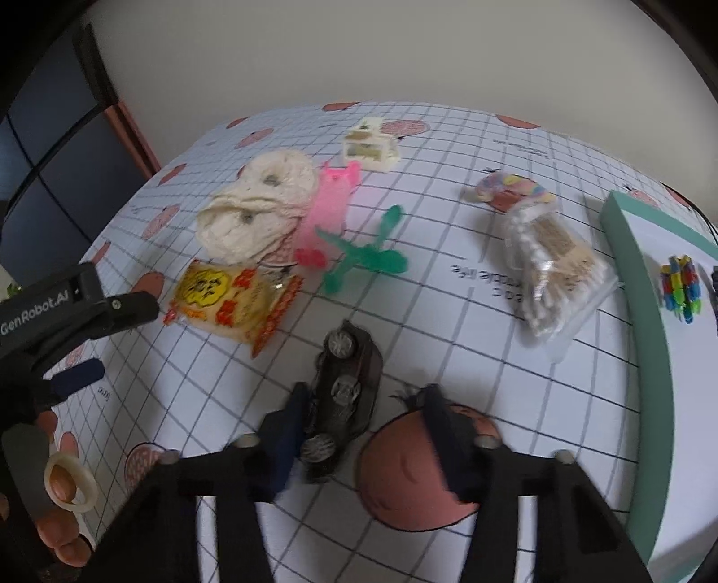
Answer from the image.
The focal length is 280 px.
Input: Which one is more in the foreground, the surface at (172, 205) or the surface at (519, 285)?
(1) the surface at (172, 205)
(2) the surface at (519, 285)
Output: (2)
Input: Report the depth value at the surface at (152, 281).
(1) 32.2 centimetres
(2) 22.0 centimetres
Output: (2)
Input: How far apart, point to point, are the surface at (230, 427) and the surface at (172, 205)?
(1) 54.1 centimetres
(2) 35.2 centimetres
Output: (2)
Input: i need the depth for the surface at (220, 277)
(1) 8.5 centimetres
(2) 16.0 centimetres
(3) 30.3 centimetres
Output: (2)
